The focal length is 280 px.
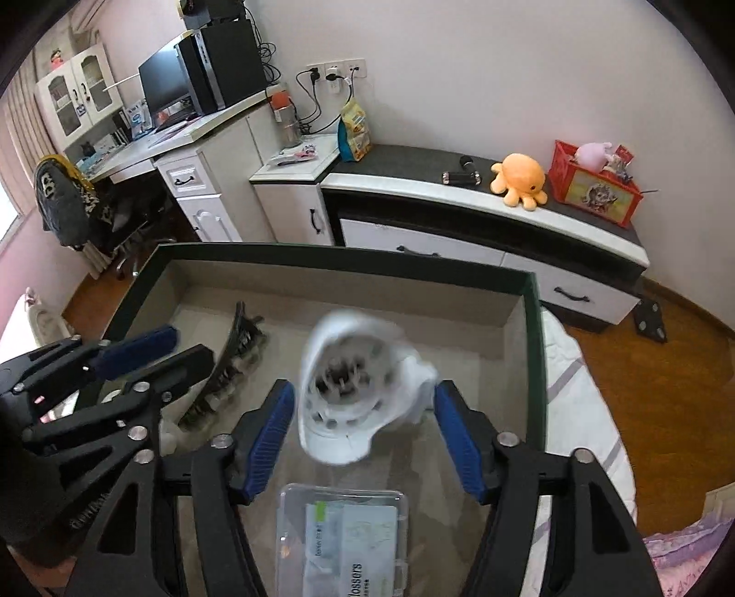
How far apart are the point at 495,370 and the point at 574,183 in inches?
35.40

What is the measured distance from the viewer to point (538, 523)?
10.3 cm

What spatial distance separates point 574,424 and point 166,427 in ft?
0.866

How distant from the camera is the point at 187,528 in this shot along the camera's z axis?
116 mm

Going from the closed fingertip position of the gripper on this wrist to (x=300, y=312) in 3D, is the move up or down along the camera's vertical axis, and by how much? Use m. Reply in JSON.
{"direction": "up", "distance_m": 0.038}

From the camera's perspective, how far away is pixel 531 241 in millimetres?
743

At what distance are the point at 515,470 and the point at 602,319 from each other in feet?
3.824

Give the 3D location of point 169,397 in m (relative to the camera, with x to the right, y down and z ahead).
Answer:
(-0.085, 0.036, 0.100)

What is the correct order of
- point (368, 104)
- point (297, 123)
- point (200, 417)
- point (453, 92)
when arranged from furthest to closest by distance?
point (297, 123), point (368, 104), point (453, 92), point (200, 417)

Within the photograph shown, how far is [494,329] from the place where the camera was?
6.71 inches

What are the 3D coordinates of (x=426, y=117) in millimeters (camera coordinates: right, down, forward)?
(244, -743, 861)

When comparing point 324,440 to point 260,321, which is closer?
point 324,440

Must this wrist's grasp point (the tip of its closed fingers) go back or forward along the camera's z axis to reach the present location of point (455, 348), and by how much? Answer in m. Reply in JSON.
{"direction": "forward", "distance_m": 0.041}

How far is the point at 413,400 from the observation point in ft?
0.394

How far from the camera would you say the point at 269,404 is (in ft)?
0.314

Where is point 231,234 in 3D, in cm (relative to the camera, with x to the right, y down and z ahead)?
(-51.4, -31.6, 100.1)

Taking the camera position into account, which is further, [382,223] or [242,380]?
[382,223]

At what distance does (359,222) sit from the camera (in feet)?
3.165

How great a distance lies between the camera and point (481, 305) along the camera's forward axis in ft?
0.525

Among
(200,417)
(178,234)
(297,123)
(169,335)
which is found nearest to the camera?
(169,335)

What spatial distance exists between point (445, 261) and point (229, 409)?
16.0 centimetres

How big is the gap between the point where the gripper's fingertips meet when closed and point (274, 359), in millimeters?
80

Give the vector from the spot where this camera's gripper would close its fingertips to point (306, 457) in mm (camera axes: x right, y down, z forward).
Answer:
(-33, 44, 15)

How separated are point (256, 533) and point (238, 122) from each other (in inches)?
43.88

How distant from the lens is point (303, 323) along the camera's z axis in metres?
0.193

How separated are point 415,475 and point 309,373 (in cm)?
8.3
